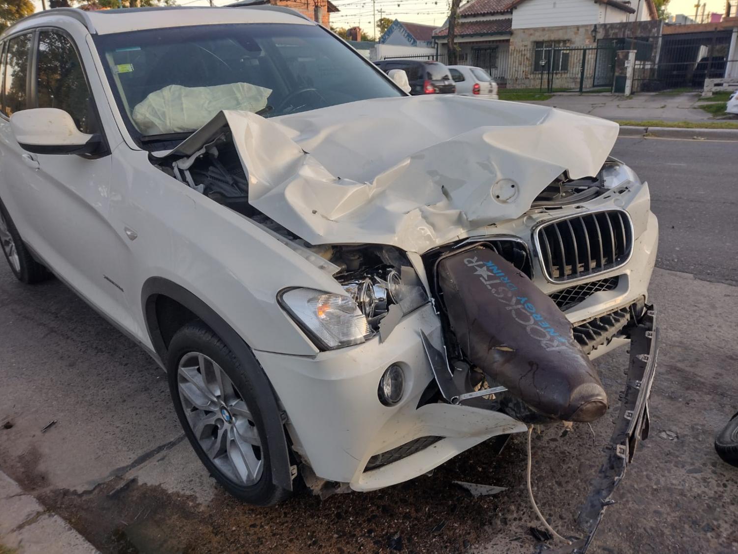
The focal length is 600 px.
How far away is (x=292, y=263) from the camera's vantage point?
2.07 meters

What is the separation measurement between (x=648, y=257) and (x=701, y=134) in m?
10.6

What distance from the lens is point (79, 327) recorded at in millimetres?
4340

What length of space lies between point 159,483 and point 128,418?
0.64 m

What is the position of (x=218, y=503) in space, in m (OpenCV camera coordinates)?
(-0.66, 0.99, 2.60)

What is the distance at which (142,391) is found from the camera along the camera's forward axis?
3.50 meters

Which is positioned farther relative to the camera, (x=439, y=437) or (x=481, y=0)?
(x=481, y=0)

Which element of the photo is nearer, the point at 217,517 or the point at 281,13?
the point at 217,517

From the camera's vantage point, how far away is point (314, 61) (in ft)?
12.9

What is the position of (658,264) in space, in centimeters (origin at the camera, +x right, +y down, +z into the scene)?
(238, -10, 491)

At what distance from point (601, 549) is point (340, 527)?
3.30 ft

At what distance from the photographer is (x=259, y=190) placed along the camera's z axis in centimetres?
246

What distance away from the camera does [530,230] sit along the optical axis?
97.7 inches

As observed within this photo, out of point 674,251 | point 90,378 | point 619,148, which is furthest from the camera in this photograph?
point 619,148

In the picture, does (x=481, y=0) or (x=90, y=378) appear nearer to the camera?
(x=90, y=378)

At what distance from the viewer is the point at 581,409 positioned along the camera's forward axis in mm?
1851

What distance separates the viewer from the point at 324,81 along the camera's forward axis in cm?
389

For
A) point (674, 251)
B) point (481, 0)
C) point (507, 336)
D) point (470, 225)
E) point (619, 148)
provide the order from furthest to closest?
point (481, 0), point (619, 148), point (674, 251), point (470, 225), point (507, 336)

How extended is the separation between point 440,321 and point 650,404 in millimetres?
1538

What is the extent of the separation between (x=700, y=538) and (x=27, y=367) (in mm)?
3818

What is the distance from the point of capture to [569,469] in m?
2.65

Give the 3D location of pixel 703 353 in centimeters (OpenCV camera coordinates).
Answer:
(197, 45, 352)

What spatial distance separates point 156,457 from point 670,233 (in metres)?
4.88
